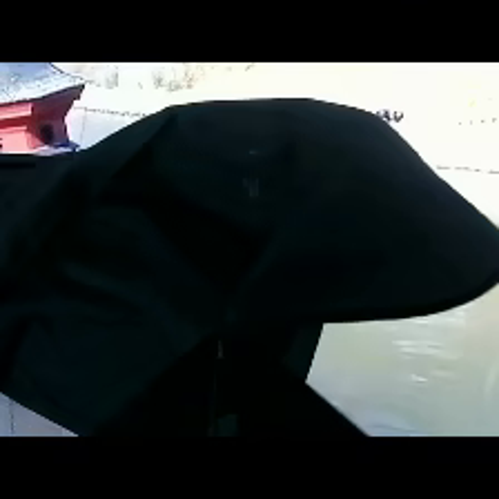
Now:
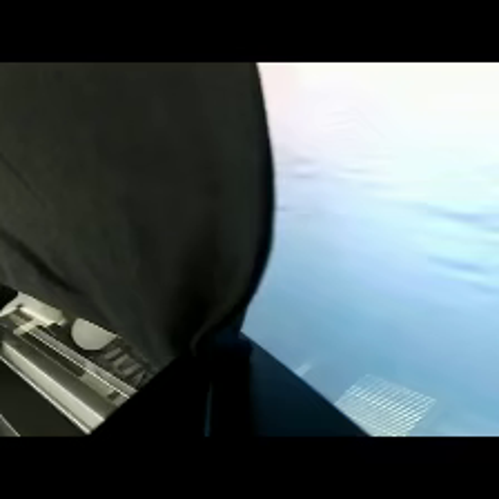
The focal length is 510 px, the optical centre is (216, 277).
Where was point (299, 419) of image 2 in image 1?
on the gripper
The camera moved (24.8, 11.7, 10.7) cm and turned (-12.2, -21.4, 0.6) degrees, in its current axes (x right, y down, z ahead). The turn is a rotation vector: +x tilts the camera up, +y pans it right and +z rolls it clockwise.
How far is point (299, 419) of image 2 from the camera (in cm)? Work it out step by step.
Match in image 1: it moves with the camera, so can't triangulate
Depth ≈ 13.3 cm
